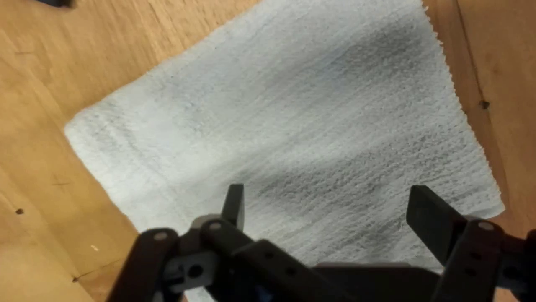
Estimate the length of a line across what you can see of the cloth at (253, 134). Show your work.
Actual size ≈ 24.9 cm
Opposite edges: (66, 134), (473, 134)
Size in pixels = 473 - 66 = 407 px
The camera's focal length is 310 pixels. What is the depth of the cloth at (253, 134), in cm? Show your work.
Distance from the camera = focal length × actual size / size in pixels = 310 × 24.9 / 407 = 19.0 cm
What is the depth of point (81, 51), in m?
0.177
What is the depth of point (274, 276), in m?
0.082
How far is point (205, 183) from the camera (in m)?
0.201
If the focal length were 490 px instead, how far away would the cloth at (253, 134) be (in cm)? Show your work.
Distance from the camera = focal length × actual size / size in pixels = 490 × 24.9 / 407 = 30.0 cm
